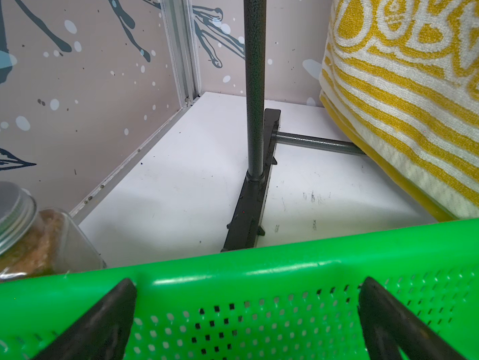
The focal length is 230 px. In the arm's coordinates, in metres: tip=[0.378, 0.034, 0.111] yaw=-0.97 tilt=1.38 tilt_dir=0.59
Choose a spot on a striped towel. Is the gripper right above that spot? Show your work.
Striped towel: pixel (446, 72)
Spot straight below the gripper: (245, 314)
Gap right in the image ≈ 0.154 m
Gap up in the image ≈ 0.131 m
Image right, in the arm's axes = (cos(yaw), sin(yaw)) = (cos(-0.97), sin(-0.97)) = (0.565, -0.825)
Image up, in the arm's axes = (-sin(yaw), cos(yaw)) = (0.825, 0.565)
Move = gap right × image right + gap up × image up = 0.154 × (0.565, -0.825) + 0.131 × (0.825, 0.565) = (0.195, -0.053) m
Goal = tip + move = (0.378, 0.034) + (0.195, -0.053) = (0.573, -0.019) m
Distance to move = √(0.195² + (-0.053)²) = 0.202 m
Lined up (within 0.02 m)? 0.202 ≥ 0.02, so no
